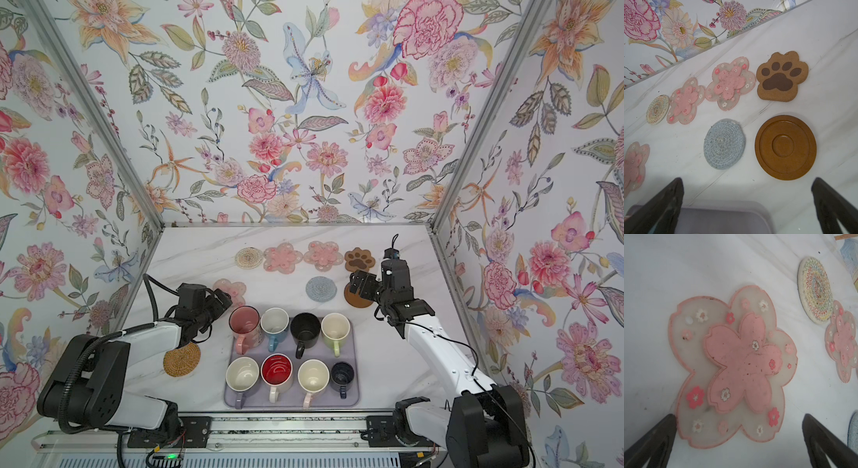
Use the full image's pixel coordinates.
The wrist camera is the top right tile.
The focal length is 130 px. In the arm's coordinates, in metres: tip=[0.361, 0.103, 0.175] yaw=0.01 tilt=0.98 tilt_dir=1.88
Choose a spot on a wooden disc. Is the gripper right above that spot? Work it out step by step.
Wooden disc: at (786, 146)
Where the gripper would land: (781, 180)
Offset right in the image: about 0.014 m
Offset up in the image: about 0.051 m
Image right, in the arm's axes = (cos(yaw), sin(yaw)) = (cos(0.01), sin(0.01)) = (1.000, 0.010)
Image up, in the arm's axes = (-sin(yaw), cos(yaw)) = (-0.010, 1.000)
Move = offset right * image right + offset up * image up = 0.014 * (1.000, 0.010) + 0.051 * (-0.010, 1.000) = (0.013, 0.051) m
Goal = tip + move = (0.361, 0.103) + (0.013, 0.051) = (0.374, 0.154) m
Length of the move = sqrt(0.013^2 + 0.051^2) = 0.053 m
Lined up (within 0.02 m)? 0.053 >= 0.02, so no
